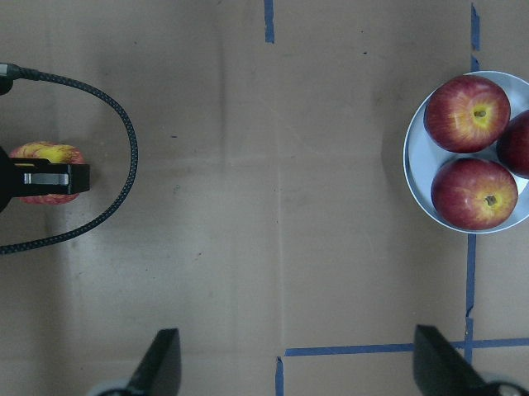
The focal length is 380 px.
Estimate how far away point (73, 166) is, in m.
0.354
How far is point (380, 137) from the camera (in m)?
0.438
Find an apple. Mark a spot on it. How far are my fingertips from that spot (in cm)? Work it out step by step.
Where the fingertips would meet: pixel (294, 337), depth ~ 16.0 cm
Apple: pixel (467, 113), depth ~ 36.6 cm
Ahead = object depth - fingertip depth = 36.6 - 16.0 = 20.6 cm
Right of the fingertips ~ 18.1 cm
Down from the fingertips ~ -14.0 cm
Distance = sqrt(ahead**2 + right**2 + down**2) = sqrt(20.6**2 + 18.1**2 + (-14.0)**2) = 30.8 cm
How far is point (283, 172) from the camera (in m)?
0.441
